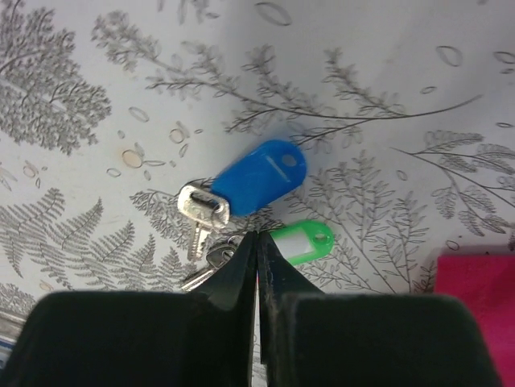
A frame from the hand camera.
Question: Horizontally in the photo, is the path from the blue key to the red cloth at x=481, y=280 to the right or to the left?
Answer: right

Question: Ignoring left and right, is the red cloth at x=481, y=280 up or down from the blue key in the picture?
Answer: down

